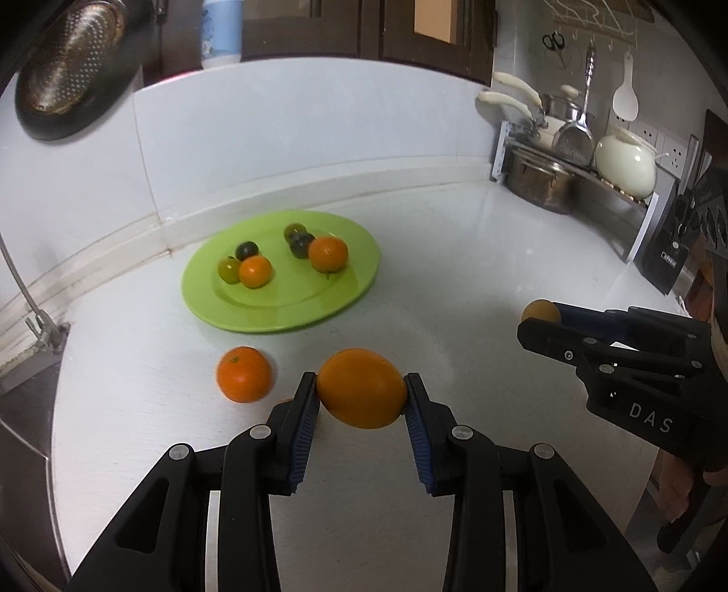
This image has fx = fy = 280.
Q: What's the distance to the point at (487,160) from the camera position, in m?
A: Roughly 0.579m
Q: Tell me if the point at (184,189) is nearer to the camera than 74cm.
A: Yes
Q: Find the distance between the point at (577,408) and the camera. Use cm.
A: Roughly 17.7cm
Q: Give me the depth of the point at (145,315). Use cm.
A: Roughly 24.5cm
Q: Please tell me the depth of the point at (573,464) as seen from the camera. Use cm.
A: Roughly 14.3cm
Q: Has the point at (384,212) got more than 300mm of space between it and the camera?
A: Yes
